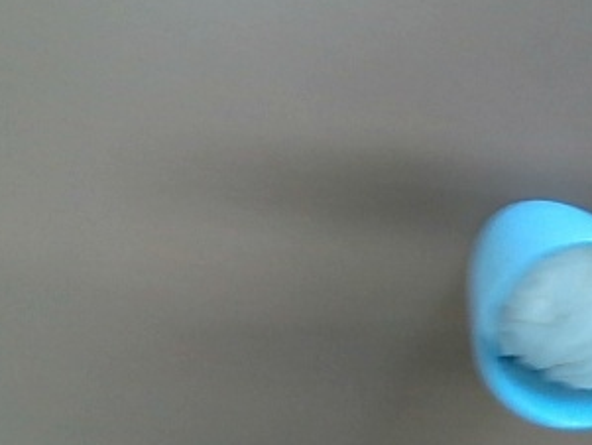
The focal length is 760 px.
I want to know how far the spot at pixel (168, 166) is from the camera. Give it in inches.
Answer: 15.0 in
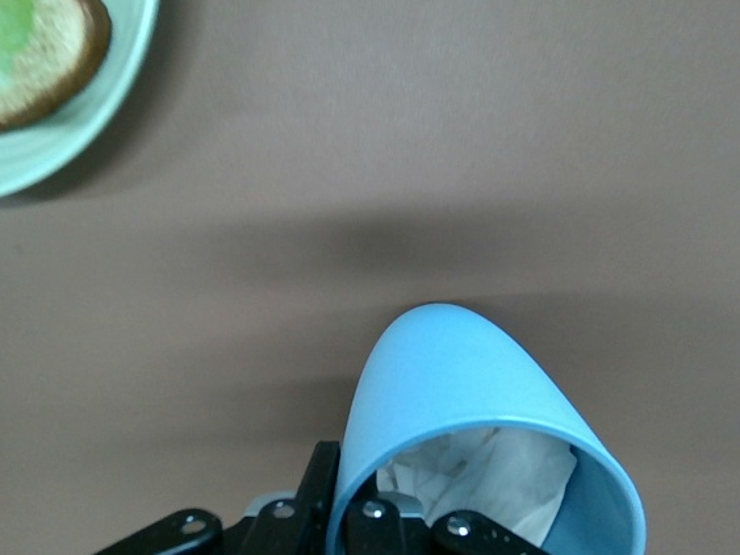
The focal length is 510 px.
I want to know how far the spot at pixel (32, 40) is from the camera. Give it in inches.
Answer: 7.3 in
